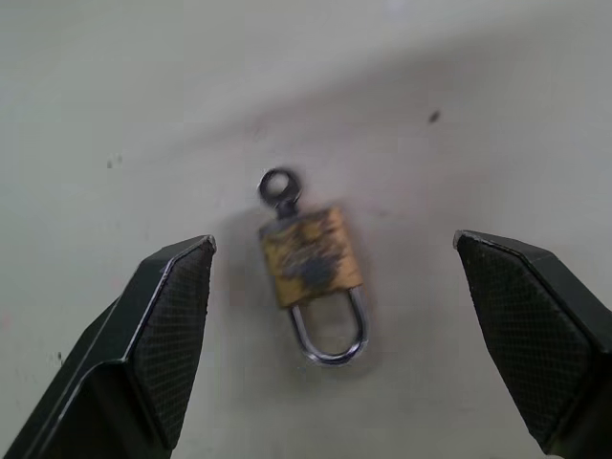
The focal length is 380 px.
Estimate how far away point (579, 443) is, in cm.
6.1
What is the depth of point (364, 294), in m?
0.104
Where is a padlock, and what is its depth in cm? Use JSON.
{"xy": [307, 249], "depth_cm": 10.2}
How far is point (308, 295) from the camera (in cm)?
9.9
